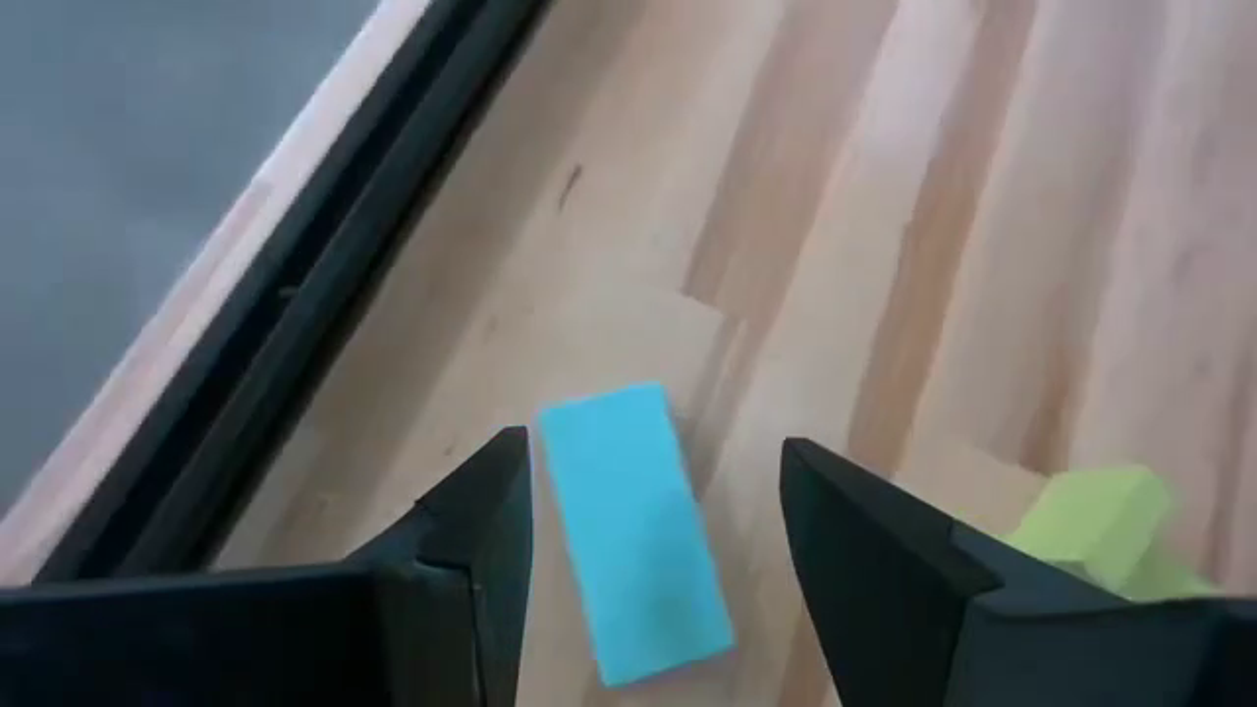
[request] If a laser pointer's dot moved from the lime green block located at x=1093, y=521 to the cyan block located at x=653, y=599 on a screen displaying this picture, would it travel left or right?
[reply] left
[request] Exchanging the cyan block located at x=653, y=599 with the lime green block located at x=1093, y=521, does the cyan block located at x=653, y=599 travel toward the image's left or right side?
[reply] right
